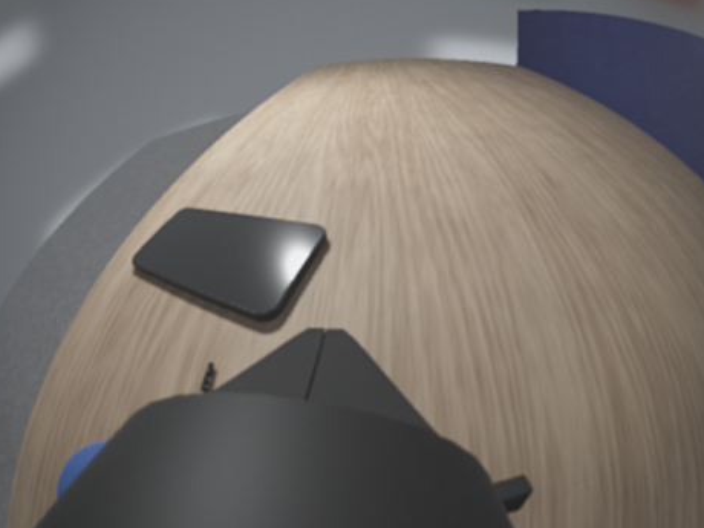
Q1. Checking: how far is the phone at (233, 259) from my camera right now? No need to be exact.
A1. Close to 7 inches.

Q2. Pixel (544, 123) vs the bolt at (207, 377): is the first one nearer the camera?
A2. no

Q3. Range to pixel (462, 251)? No need to be exact.
A3. 6 inches or so.

Q4. How far away from the viewer does pixel (92, 270) sit? No need to be exact.
A4. It's roughly 65 inches from the lens.

